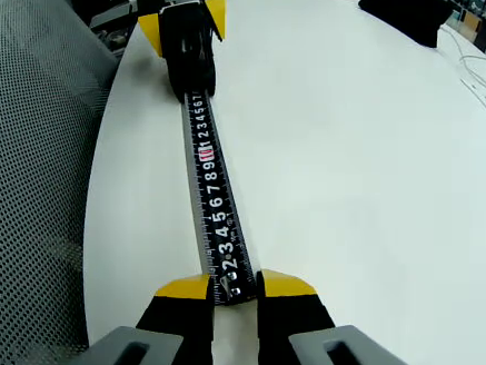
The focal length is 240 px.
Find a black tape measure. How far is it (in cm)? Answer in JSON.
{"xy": [218, 229], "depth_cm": 13.9}
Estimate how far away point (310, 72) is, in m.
0.25
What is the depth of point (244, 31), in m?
0.33
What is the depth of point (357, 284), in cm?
11.8
